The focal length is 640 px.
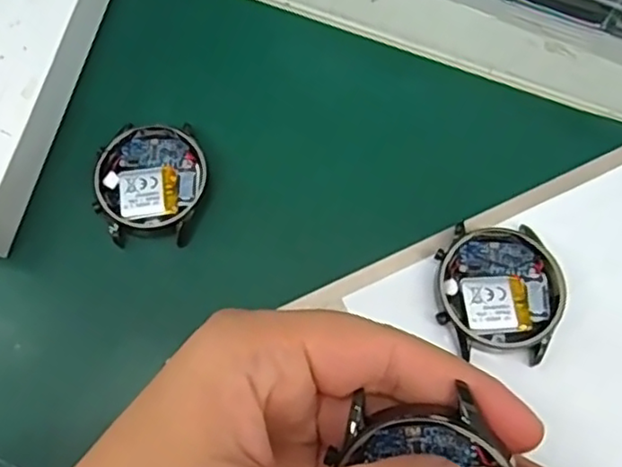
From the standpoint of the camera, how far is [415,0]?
297 millimetres

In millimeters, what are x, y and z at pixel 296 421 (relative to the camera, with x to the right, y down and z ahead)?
(-4, 47, 162)

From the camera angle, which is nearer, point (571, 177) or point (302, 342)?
point (302, 342)

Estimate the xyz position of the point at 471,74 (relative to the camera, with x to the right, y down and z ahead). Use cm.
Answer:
(7.0, -6.9, 28.6)

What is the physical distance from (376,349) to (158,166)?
0.448 feet

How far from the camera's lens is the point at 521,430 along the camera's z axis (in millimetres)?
157

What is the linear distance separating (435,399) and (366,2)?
0.645 feet

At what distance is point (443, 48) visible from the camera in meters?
0.286

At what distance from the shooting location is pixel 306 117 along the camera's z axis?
0.968ft

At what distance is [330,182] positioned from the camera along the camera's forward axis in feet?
0.990

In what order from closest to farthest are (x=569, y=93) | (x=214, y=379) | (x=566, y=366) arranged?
(x=214, y=379)
(x=566, y=366)
(x=569, y=93)

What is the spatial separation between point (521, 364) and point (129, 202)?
161mm

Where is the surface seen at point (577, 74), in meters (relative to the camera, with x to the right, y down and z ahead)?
(0.113, -0.067, 0.281)

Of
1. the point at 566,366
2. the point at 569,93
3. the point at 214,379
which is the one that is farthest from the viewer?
the point at 569,93

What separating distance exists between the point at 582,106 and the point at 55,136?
0.730 feet

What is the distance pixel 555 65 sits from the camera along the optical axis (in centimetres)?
28.3

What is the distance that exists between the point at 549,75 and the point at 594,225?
0.222 ft

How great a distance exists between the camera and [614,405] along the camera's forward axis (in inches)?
9.45

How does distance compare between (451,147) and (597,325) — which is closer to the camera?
(597,325)

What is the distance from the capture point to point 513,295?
242 mm

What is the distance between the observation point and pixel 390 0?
11.61 inches

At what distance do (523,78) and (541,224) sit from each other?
6.6 cm

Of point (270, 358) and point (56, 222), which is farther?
point (56, 222)
